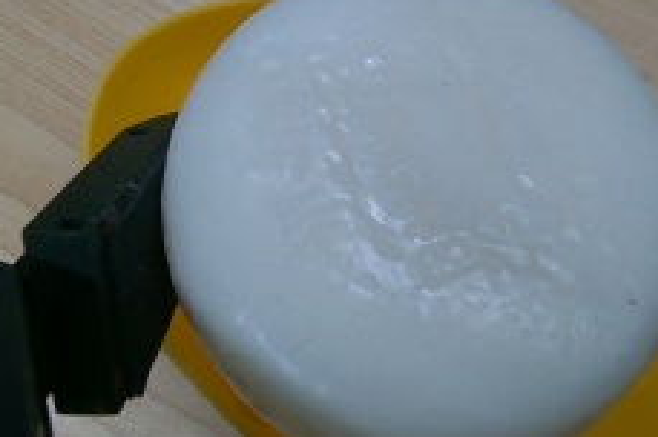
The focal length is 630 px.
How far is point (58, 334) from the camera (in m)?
0.067
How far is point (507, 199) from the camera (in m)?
0.060
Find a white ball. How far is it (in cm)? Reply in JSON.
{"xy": [429, 205], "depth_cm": 6.0}
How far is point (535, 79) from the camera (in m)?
0.066
